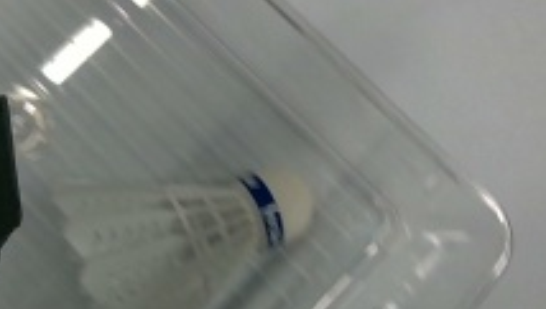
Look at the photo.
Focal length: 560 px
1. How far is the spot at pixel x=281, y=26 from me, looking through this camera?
about 21.0 cm
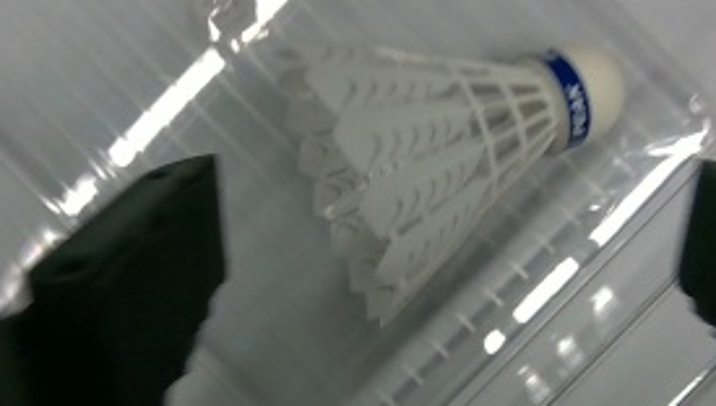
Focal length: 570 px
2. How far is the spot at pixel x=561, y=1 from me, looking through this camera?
about 15.0 cm
